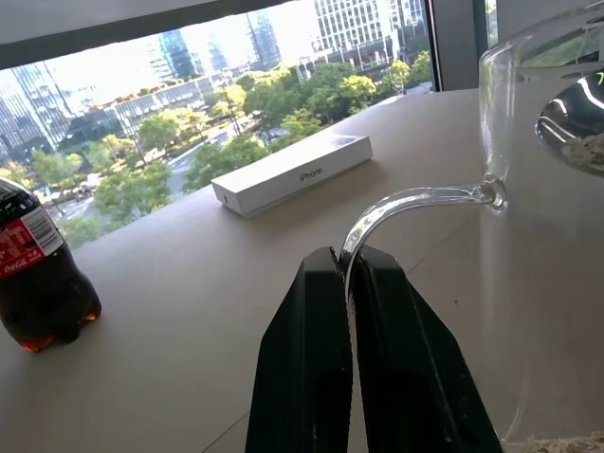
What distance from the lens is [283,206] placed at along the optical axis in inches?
15.38

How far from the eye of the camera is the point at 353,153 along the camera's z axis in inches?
16.92

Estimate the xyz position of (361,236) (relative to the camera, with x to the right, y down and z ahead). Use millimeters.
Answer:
(15, 2, 93)

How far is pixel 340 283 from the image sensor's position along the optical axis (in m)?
0.07

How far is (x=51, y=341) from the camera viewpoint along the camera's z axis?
0.881ft

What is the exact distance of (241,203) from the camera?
15.41 inches

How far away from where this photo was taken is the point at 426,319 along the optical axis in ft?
0.22

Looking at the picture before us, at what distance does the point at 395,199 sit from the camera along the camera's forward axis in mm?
96

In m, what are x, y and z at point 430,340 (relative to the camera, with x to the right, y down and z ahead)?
(0.022, 0.019, 0.063)

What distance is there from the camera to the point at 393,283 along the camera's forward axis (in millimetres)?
75

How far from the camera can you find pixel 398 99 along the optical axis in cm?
69.5

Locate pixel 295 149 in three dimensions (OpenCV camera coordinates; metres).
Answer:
(-0.007, -0.097, 0.470)

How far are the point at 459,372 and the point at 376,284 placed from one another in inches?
0.82
